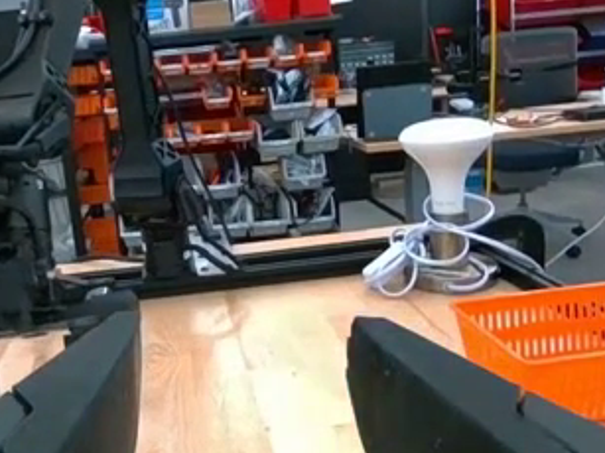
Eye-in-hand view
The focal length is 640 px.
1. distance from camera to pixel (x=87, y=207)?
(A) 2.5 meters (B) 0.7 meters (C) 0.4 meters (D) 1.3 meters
A
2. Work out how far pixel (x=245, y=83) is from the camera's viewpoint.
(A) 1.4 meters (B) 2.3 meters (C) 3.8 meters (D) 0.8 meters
B
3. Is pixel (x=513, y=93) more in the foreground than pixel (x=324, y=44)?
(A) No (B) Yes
A
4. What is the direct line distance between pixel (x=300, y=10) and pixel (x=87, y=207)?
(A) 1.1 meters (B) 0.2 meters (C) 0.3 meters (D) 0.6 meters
A
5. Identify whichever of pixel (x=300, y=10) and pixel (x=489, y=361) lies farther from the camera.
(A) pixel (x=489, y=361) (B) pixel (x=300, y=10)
B
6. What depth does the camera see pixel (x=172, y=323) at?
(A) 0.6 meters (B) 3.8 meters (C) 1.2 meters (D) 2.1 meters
A
